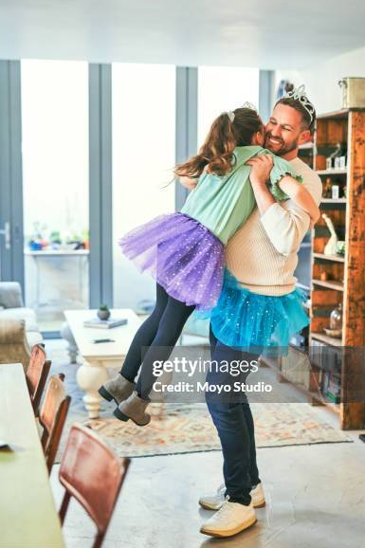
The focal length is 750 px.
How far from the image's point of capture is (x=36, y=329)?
5.96m

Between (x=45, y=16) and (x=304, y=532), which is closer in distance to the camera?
(x=304, y=532)

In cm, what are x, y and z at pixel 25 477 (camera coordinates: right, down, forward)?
(-41, 52, 192)

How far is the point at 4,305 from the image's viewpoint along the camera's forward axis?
21.8ft

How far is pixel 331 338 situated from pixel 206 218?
254 centimetres

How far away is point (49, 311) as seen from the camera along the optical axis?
738 cm

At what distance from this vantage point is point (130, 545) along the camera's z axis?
10.2 ft

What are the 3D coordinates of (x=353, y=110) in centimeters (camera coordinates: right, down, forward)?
(101, -96, 439)

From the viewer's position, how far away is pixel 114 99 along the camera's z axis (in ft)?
23.8

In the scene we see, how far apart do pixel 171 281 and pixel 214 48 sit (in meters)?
3.63

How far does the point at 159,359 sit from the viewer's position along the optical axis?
252 centimetres

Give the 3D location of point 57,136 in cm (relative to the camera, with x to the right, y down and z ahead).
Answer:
(-121, -134, 723)

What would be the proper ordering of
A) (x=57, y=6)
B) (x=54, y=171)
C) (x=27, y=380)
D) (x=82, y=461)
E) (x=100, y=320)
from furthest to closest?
(x=54, y=171), (x=100, y=320), (x=57, y=6), (x=27, y=380), (x=82, y=461)

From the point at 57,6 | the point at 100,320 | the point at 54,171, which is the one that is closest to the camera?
the point at 57,6

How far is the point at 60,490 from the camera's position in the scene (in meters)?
3.60

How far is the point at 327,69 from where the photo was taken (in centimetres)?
611

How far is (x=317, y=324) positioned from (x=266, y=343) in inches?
90.6

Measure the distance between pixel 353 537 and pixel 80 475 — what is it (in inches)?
70.9

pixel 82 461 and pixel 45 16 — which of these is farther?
pixel 45 16

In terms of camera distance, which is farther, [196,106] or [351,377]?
[196,106]

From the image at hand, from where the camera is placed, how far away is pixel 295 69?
676cm

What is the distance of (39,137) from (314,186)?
192 inches

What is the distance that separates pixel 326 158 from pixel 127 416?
309 centimetres
